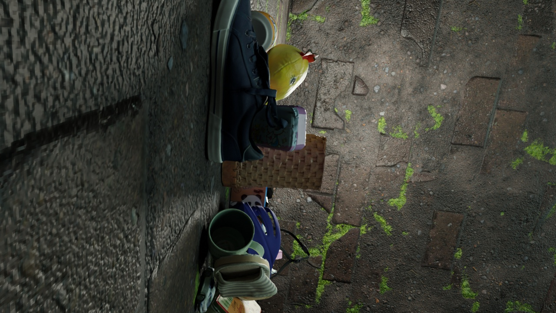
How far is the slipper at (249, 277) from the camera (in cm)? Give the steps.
Edges: (217, 287), (276, 287)
Real span across the view ≈ 11.7 cm
Span in the image = 276 − 217 = 59 px
Focal length ≈ 400 px
Depth = focal length × real span / span in the image = 400 × 11.7 / 59 = 79.3 cm
